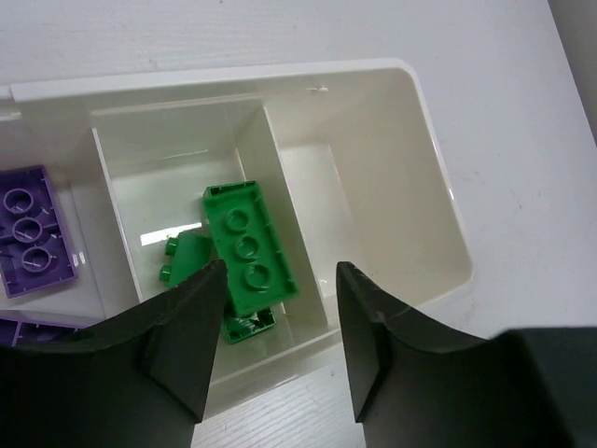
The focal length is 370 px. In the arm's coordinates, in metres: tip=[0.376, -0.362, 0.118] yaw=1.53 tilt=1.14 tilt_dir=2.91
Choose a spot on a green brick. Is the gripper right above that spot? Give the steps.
Green brick: pixel (247, 247)
Where the gripper would land: (248, 279)
Error right in the image ≈ 0.000 m
Error up in the image ≈ 0.018 m
Image right, in the arm's axes = (cos(yaw), sin(yaw)) = (cos(1.53), sin(1.53)) = (0.041, 0.999)
Image up, in the arm's axes = (-sin(yaw), cos(yaw)) = (-0.999, 0.041)
Move = error right × image right + error up × image up = 0.000 × (0.041, 0.999) + 0.018 × (-0.999, 0.041) = (-0.018, 0.001) m
Goal = tip + move = (0.376, -0.362) + (-0.018, 0.001) = (0.358, -0.361) m
Length of the move = √((-0.018)² + 0.001²) = 0.018 m
Lined up (within 0.02 m)? 0.018 < 0.02, so yes
